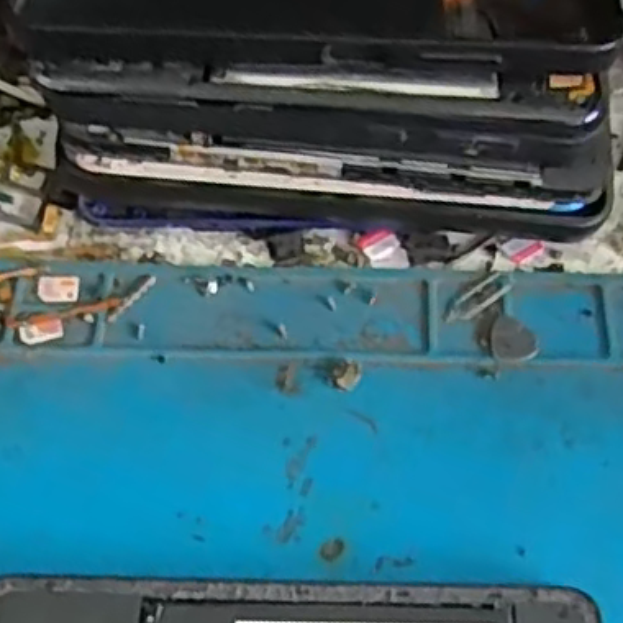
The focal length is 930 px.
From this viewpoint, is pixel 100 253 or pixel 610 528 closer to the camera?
pixel 610 528

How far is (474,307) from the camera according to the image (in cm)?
29.2

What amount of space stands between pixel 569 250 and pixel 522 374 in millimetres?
52

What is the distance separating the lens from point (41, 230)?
312 millimetres

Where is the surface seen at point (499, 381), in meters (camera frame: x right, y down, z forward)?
(0.056, 0.021, 0.277)

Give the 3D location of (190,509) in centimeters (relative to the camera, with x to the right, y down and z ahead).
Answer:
(-3.4, 5.6, 26.0)

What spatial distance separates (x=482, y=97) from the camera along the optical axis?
0.258 metres

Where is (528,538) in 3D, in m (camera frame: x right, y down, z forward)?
(0.060, 0.063, 0.253)

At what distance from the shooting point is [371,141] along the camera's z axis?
0.875 feet

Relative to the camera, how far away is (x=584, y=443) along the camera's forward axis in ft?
0.876

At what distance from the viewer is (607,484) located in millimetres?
261

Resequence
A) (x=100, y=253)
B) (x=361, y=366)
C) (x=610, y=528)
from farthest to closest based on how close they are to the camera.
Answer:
(x=100, y=253), (x=361, y=366), (x=610, y=528)

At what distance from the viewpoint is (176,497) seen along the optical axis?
262 mm

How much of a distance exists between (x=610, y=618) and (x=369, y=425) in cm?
8.5

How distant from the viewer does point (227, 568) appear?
0.826 feet

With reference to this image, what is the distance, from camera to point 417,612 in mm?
236

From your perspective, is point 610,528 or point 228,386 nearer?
point 610,528

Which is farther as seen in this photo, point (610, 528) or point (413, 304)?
point (413, 304)

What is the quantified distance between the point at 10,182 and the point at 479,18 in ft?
0.537

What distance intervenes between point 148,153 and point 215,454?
0.089 meters

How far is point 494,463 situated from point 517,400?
0.021 metres

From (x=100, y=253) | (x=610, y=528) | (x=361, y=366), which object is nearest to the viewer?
(x=610, y=528)

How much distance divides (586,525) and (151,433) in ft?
0.417
